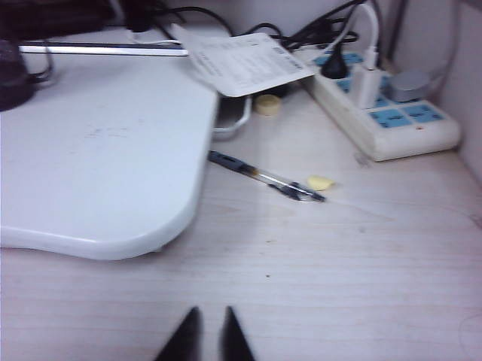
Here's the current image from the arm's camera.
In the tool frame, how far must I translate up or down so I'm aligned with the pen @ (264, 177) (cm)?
You'd move 9.1 cm down.

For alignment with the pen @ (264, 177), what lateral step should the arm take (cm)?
That's 2.3 cm right.

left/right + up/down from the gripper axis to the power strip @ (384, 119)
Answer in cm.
It's 14.8 cm right and 5.2 cm down.

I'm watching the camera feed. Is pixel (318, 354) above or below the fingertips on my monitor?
Pixel (318, 354) appears below the fingertips in the picture.

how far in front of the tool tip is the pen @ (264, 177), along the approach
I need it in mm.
Approx. 225 mm.

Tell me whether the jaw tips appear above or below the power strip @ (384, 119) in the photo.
The jaw tips appear below the power strip @ (384, 119) in the photo.

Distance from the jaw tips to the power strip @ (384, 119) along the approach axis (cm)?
I'd say 27.8 cm.

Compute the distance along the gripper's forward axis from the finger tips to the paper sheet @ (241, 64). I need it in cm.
Around 35.6 cm to go.

